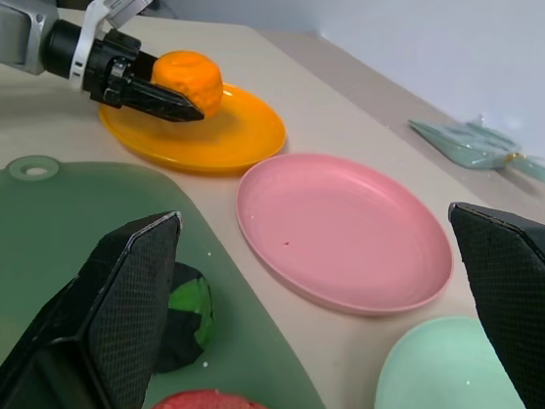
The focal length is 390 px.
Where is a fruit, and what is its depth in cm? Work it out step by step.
Pixel: (187, 72)
Endpoints: (160, 57), (221, 96)
Apparent span = √((221 − 160)² + (96 − 57)²) = 72 px
Real span ≈ 6.6 cm
Depth = focal length × real span / apparent span = 390 × 6.6 / 72 = 35.8 cm
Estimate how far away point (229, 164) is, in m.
0.38
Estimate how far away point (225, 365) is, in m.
0.23
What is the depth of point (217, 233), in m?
0.31
